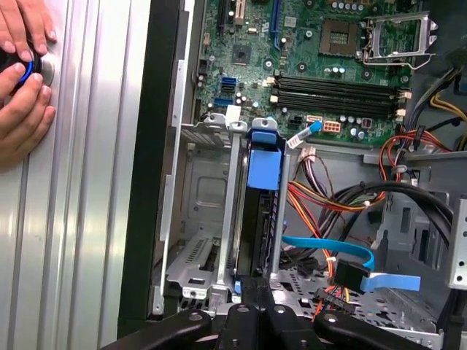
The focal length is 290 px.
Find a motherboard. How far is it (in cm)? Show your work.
Position in the image: (284, 60)
Endpoints: (200, 57), (410, 75)
Apparent span = √((410 - 200)² + (75 - 57)²) = 211 px
Physical span ≈ 24.3 cm
Depth = focal length × physical span / apparent span = 290 × 24.3 / 211 = 33.4 cm
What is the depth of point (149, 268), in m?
0.187
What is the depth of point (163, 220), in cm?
19.2
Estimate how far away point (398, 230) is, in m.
0.293
